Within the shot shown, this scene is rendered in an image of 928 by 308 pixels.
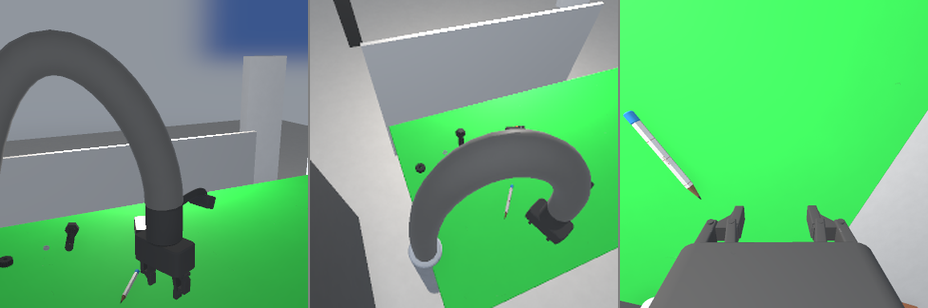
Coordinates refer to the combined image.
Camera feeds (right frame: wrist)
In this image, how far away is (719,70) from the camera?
6.64 inches

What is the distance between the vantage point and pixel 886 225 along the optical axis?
1.097 m

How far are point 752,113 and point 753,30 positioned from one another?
0.072 meters

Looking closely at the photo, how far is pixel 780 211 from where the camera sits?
224 millimetres

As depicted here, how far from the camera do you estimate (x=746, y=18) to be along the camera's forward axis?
15.4 cm

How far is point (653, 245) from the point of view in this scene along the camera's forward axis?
0.802 ft

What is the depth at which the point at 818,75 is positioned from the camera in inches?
6.68

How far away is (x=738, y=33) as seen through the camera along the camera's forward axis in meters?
0.158

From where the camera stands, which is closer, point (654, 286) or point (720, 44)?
point (720, 44)

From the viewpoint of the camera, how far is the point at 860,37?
0.159 meters

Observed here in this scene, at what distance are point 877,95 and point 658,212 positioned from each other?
0.285 m

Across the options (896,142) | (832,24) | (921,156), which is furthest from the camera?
(921,156)

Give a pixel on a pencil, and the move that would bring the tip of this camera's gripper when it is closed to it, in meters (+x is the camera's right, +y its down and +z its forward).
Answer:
[660,151], offset (-0.121, -0.053, 0.037)

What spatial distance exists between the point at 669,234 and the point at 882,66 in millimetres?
314

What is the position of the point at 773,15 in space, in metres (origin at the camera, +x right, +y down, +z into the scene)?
(-0.001, -0.119, 0.154)

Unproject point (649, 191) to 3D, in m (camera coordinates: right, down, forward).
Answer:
(-0.149, 0.045, 0.215)

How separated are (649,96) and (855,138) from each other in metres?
0.215

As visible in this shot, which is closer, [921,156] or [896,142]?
[896,142]
